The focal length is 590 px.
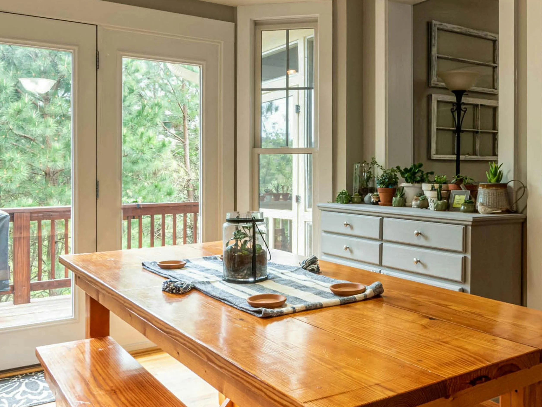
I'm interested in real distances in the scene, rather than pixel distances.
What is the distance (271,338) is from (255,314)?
0.67 feet

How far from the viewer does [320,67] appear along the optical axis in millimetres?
3913

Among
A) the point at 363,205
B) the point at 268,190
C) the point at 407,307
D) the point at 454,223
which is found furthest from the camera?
the point at 268,190

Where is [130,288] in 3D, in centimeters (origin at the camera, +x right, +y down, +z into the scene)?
(-42, 26, 181)

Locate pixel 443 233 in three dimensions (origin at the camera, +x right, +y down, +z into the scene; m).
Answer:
(0.83, 0.14, 2.80)

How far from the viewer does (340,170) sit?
12.7 ft

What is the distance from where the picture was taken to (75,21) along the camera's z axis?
357 cm

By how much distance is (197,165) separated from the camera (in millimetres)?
3961

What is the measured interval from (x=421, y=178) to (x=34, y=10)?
235 centimetres

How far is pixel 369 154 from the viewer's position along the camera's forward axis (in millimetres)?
3912

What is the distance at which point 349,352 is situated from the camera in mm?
1158

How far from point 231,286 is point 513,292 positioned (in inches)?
65.9

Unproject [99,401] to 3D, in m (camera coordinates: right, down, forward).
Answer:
(-0.51, 0.59, 1.74)

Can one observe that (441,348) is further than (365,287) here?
No

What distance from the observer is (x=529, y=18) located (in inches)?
112

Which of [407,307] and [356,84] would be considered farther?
[356,84]

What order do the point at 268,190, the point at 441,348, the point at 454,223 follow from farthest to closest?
1. the point at 268,190
2. the point at 454,223
3. the point at 441,348

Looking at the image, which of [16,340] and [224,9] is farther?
[224,9]

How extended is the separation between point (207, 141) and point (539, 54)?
2.08m

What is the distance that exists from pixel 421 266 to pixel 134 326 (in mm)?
1711

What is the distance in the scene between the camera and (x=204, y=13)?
157 inches

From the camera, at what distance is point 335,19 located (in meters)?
3.92

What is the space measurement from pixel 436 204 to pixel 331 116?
1.11 meters
